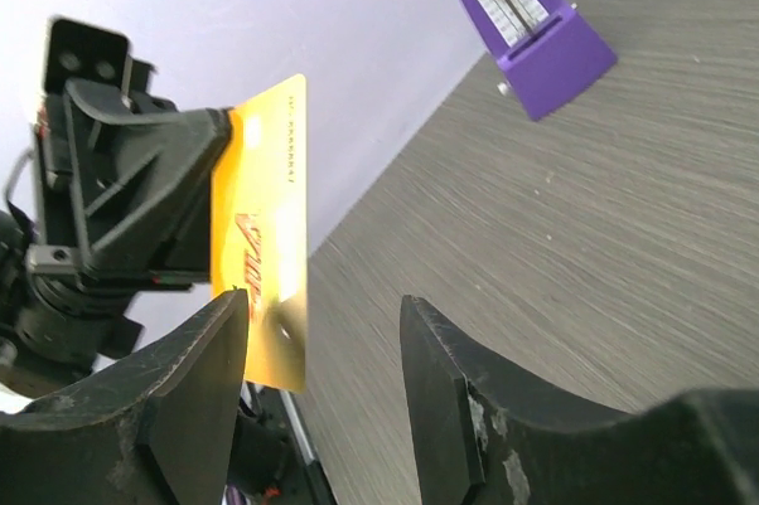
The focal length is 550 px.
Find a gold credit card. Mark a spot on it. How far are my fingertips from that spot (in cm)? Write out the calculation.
Where the fingertips would meet: pixel (318, 306), depth ≈ 14.9 cm
Gold credit card: pixel (261, 170), depth ≈ 16.2 cm
Ahead = object depth - fingertip depth = 16.2 - 14.9 = 1.3 cm
Right of the fingertips ≈ -1.7 cm
Down from the fingertips ≈ -3.9 cm
Distance = √(ahead² + right² + down²) = √(1.3² + (-1.7)² + (-3.9)²) = 4.4 cm
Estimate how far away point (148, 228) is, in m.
0.200
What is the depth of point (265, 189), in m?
0.160
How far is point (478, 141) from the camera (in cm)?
59.8
